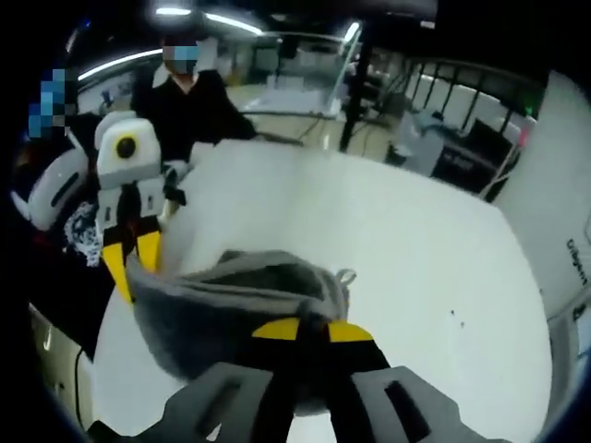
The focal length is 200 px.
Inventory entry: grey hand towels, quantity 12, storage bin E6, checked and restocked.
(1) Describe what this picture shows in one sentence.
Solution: Robot grippers with yellow-tipped fingers handle a piece of grey fabric on a white table, with a person in dark clothing in the background.
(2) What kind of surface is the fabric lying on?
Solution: A smooth white tabletop
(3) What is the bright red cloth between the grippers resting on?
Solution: The cloth is grey, not red, and it is resting on a white table.
(4) what's the real distance the point at (290, 306) to the white table located at (388, 240)
Give it in centimeters. Round it. Tell me briefly.
Solution: Straight line: 29 cm.
(5) The white table located at (388, 240) — depth? Give it in centimeters. Round it. Tell me briefly.
Solution: Estimated at 36 cm.
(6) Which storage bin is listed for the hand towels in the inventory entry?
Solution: The hand towels are listed in storage bin E6.
